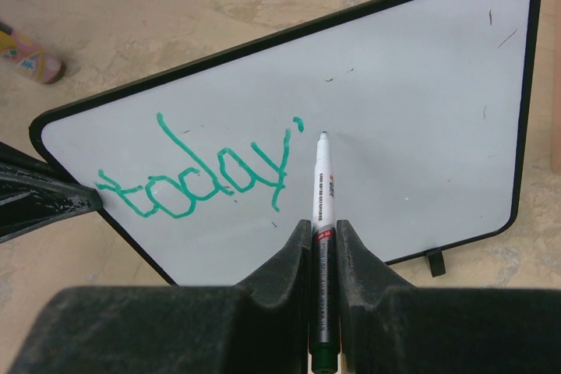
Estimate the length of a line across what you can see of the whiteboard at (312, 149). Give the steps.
Physical size ≈ 29.3 cm
Opposite edges: (104, 205), (528, 93)
Size in pixels = √((528 - 104)² + (205 - 93)²) = 439 px
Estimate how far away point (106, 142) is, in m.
0.205
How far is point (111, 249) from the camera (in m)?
0.372
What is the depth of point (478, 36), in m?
0.189
